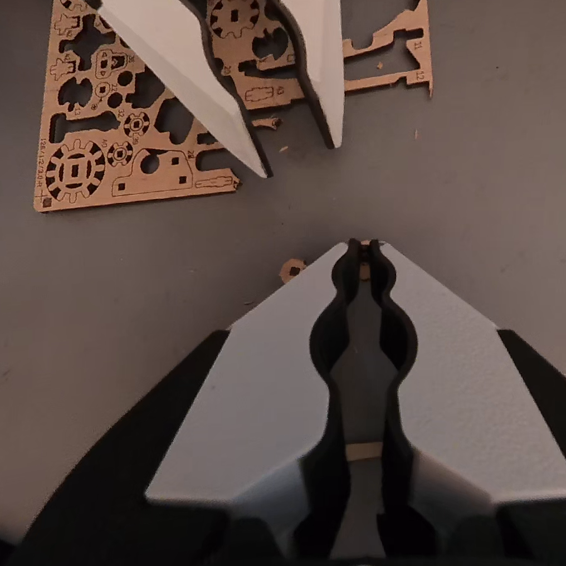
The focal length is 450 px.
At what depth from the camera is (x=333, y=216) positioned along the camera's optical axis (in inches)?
6.81

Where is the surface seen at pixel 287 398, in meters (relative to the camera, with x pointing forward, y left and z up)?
(0.081, -0.001, -0.020)

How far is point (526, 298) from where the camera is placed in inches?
5.30

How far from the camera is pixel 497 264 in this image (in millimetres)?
142

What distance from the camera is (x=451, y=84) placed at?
0.166 meters

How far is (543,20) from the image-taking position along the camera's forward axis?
0.157 m

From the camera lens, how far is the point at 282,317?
101 mm

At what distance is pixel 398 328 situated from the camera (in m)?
0.098

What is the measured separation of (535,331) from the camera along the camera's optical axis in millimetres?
131

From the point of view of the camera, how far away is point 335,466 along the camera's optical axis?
0.077 meters
